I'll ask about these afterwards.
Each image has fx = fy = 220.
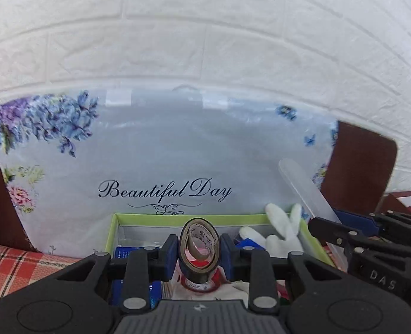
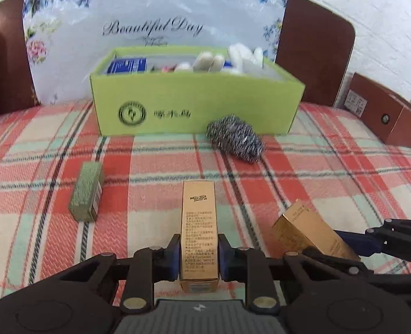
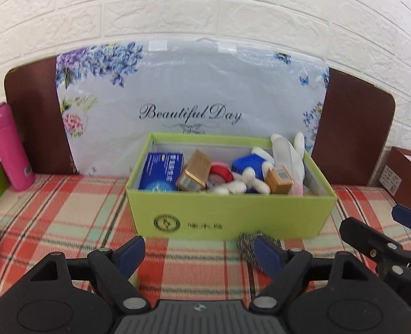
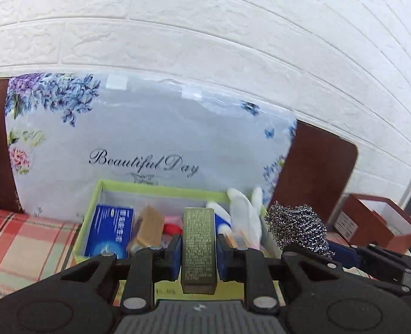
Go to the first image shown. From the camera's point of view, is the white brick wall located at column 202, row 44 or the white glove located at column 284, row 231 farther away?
Depth comparison of the white glove located at column 284, row 231 and the white brick wall located at column 202, row 44: the farther is the white glove.

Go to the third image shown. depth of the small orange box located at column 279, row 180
The distance from the camera to the small orange box located at column 279, row 180 is 263 mm.

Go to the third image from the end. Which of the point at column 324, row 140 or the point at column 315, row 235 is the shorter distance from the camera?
Depth-wise, of the point at column 324, row 140 and the point at column 315, row 235, the nearer is the point at column 315, row 235.

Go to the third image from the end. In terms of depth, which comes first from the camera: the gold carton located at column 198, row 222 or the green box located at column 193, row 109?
Of the gold carton located at column 198, row 222 and the green box located at column 193, row 109, nearest the camera position is the gold carton.

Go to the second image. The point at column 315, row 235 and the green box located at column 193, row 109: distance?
In the real scene, the point at column 315, row 235 and the green box located at column 193, row 109 are separated by 202 mm, point to point.

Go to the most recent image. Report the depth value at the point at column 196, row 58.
The point at column 196, row 58 sits 302 mm from the camera.

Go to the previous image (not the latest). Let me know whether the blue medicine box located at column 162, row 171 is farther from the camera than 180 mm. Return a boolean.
True

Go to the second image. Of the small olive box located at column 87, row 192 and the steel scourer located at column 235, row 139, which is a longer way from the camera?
Of the small olive box located at column 87, row 192 and the steel scourer located at column 235, row 139, the one sitting further away is the steel scourer.

